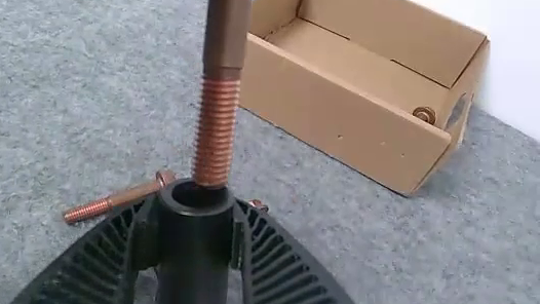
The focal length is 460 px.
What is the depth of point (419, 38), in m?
0.479
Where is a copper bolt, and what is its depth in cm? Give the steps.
Location: (99, 206)
Endpoints: (64, 221), (174, 174)
Apparent span = √((174 - 64)² + (221 - 174)²) = 120 px
True span ≈ 7.5 cm
Distance from the camera = focal length · true span / apparent span = 460 · 7.5 / 120 = 28.8 cm
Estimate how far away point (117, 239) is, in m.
0.102
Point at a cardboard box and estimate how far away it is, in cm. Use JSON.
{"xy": [347, 57], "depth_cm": 49.4}
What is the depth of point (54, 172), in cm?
31.7
